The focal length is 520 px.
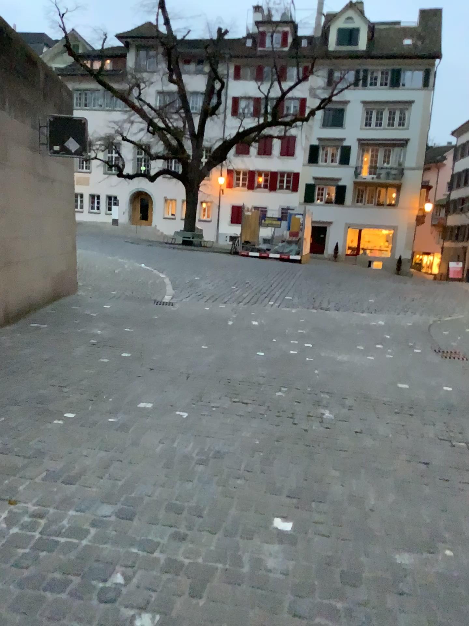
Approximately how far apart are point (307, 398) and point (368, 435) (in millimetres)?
814

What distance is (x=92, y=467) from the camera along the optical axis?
2811 mm

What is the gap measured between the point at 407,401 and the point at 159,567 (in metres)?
3.26

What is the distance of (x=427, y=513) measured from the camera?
2.72 metres

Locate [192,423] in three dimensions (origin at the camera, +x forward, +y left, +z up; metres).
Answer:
(3.65, 0.29, -0.83)

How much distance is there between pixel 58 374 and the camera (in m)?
4.41

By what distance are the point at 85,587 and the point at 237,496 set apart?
37.8 inches

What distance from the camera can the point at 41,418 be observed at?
3.44 m

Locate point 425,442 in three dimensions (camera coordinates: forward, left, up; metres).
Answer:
(3.75, -1.39, -0.99)

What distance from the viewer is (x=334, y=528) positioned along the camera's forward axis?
2.47 metres

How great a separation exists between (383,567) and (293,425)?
5.36 ft

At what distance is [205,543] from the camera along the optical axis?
7.37ft

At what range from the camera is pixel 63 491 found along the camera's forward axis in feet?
8.26

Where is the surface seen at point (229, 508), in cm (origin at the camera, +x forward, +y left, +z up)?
(254, 2, -100)

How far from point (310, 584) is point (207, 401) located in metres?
2.19

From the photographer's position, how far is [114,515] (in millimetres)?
2359

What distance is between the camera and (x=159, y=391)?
13.9 feet
